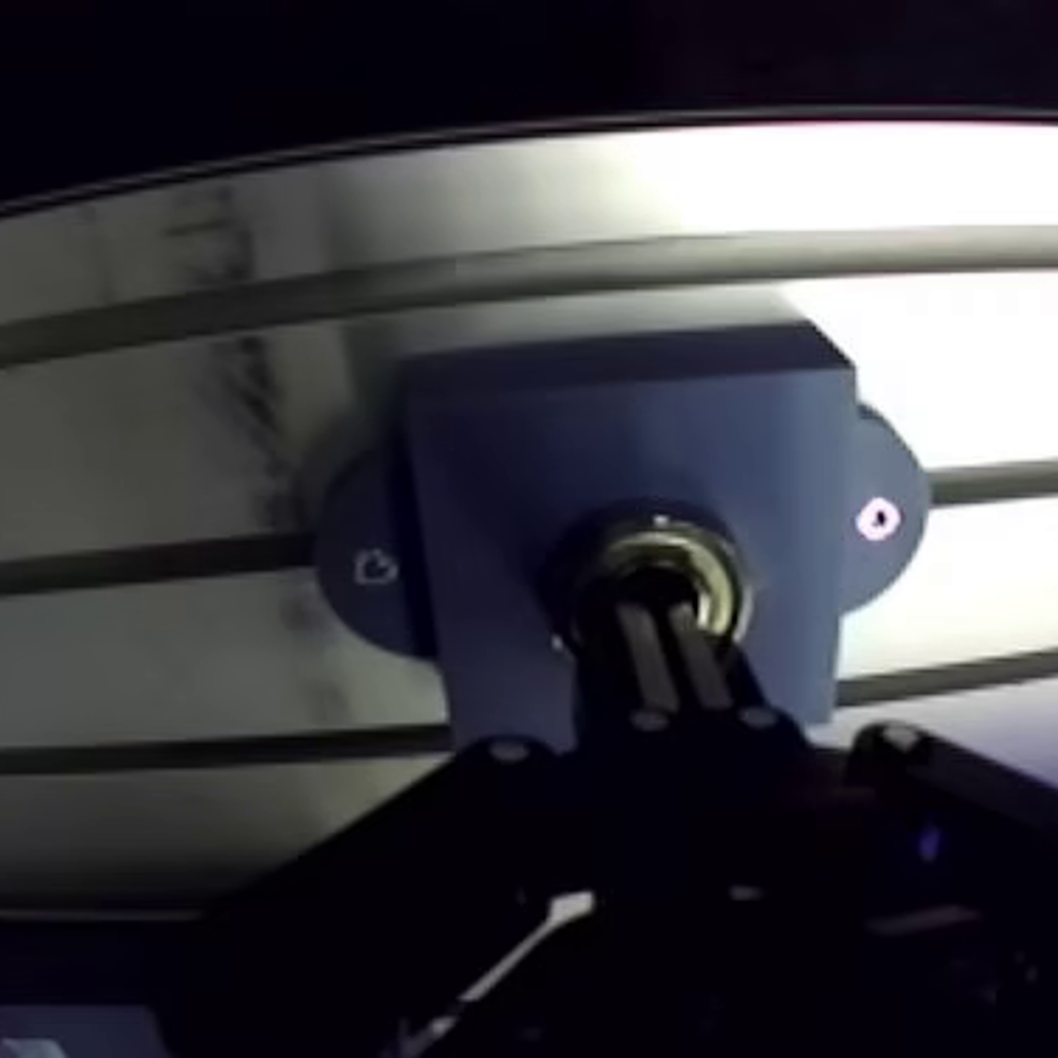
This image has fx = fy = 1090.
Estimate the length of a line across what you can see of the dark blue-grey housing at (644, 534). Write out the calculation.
Physical span ≈ 11.8 cm
Opposite edges: (315, 560), (927, 513)
Apparent span = sqrt((927 - 315)^2 + (560 - 513)^2) = 614 px
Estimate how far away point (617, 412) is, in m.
0.172
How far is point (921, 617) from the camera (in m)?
0.220
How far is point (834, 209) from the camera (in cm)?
17.8
